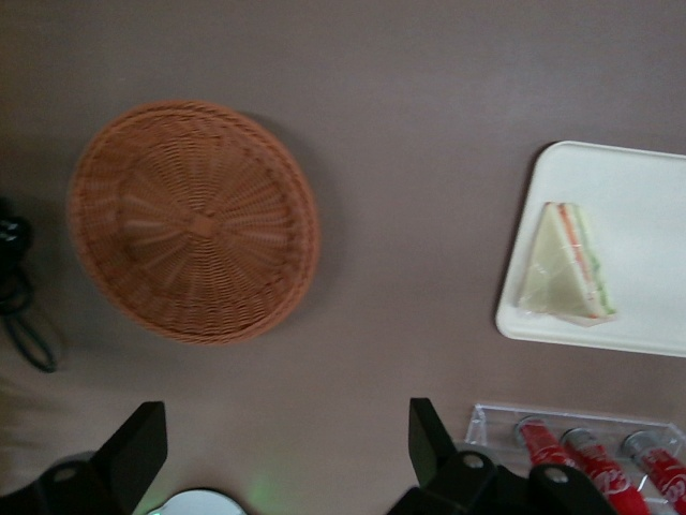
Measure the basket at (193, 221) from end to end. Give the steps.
Actual size ≈ 29.3 cm
Opposite edges: (118, 118), (273, 325)
Size in pixels = √((273 - 118)² + (325 - 118)²) = 259 px
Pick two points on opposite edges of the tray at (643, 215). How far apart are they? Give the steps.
Actual size ≈ 26.9 cm
Opposite edges: (589, 347), (611, 146)
Size in pixels = √((611 - 589)² + (347 - 146)²) = 202 px
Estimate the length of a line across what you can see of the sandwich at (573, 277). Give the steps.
Actual size ≈ 12.7 cm
Opposite edges: (563, 319), (587, 226)
Size in pixels = √((587 - 563)² + (319 - 226)²) = 96 px
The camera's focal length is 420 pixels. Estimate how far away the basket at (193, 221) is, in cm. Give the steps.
Depth = focal length · actual size / size in pixels = 420 · 29.3 / 259 = 47.5 cm
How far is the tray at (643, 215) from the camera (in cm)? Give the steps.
Depth = focal length · actual size / size in pixels = 420 · 26.9 / 202 = 55.9 cm
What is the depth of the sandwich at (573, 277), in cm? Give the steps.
Depth = focal length · actual size / size in pixels = 420 · 12.7 / 96 = 55.6 cm
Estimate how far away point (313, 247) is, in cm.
48.8
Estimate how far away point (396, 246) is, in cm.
53.8
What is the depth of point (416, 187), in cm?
51.4
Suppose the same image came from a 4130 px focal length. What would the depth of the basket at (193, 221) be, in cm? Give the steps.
Depth = focal length · actual size / size in pixels = 4130 · 29.3 / 259 = 467.2 cm
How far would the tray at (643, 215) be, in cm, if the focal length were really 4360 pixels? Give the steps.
Depth = focal length · actual size / size in pixels = 4360 · 26.9 / 202 = 580.6 cm
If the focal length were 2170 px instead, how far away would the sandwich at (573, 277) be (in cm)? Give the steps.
Depth = focal length · actual size / size in pixels = 2170 · 12.7 / 96 = 287.1 cm
